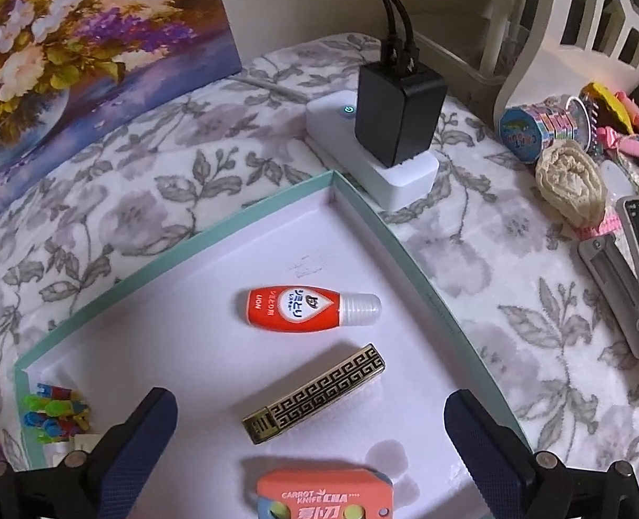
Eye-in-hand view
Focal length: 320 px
Operator: how much farther is the point at (231, 122) compared to the point at (291, 508)
Spell it out.
Robot: Seventeen centimetres
Operator: which of the point at (222, 417) and the point at (365, 142) does the camera see from farther away
Robot: The point at (365, 142)
Operator: please estimate depth for the point at (550, 334)
Spell it out.
Robot: Eighteen centimetres
Operator: Tell me how far into the scene the point at (182, 71) sits, measured from the camera. Spell it out.
Robot: Thirty-one centimetres
Operator: What's the camera depth reading for the point at (422, 257)? Spell it out.
Robot: Twenty-one centimetres
